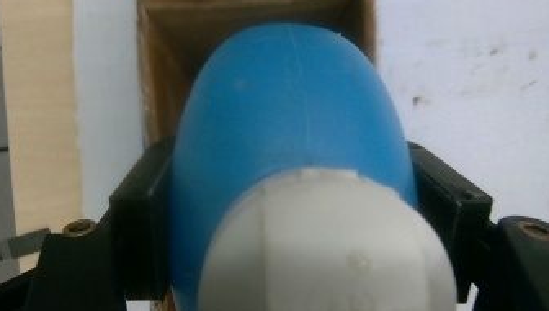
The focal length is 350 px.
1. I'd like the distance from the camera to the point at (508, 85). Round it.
Roughly 31cm from the viewpoint.
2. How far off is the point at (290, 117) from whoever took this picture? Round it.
The point at (290, 117) sits about 8cm away.
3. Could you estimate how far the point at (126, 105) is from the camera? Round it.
About 31cm.
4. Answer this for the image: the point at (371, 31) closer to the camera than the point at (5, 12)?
Yep
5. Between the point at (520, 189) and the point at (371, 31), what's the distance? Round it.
Somewhere around 25cm.
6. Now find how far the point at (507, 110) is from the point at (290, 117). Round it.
31cm or so.
